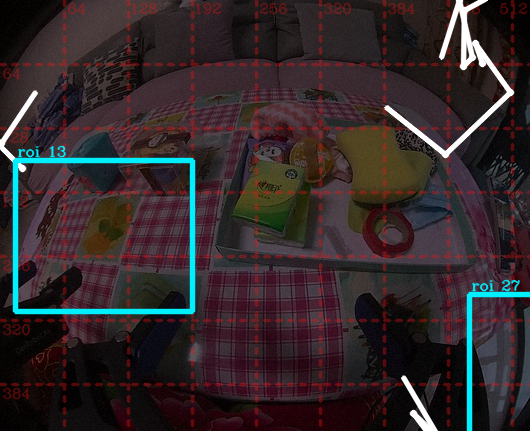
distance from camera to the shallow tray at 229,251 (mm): 181
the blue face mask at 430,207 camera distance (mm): 198
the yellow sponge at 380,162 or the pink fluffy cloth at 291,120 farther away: pink fluffy cloth
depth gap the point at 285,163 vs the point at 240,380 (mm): 87
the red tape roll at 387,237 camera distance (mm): 195
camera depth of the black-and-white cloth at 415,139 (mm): 222
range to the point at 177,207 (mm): 244
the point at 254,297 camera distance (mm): 179
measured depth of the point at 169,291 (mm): 185
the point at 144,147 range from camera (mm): 221
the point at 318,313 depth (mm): 167
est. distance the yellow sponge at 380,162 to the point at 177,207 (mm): 246
